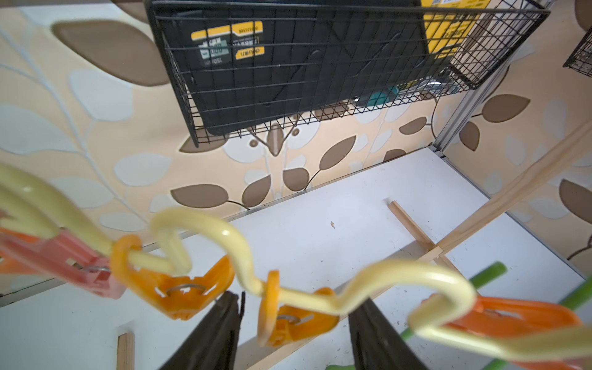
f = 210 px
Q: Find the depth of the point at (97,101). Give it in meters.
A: About 0.252 metres from the camera.
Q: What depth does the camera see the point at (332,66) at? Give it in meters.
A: Around 0.157 metres.
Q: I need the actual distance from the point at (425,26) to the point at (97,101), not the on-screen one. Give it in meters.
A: roughly 0.356 metres
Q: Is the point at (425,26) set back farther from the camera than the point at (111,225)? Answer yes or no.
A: No.
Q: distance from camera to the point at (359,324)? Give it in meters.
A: Maybe 0.079 metres.
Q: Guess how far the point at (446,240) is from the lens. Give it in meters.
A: Somewhere near 0.412 metres.
